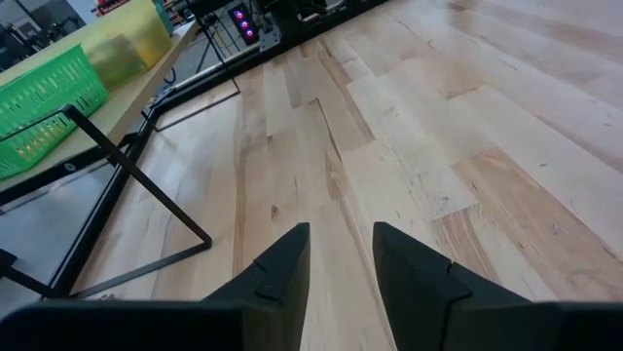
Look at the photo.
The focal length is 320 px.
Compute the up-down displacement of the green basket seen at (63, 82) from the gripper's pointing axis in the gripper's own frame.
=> Estimate: 1.6 inches up.
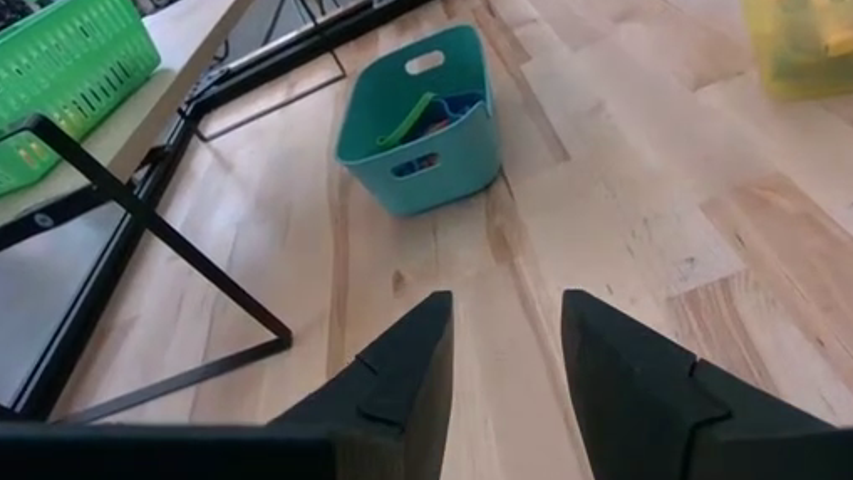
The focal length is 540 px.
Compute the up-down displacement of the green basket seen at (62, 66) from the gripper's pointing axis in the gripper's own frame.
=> Estimate: 1.3 inches up.
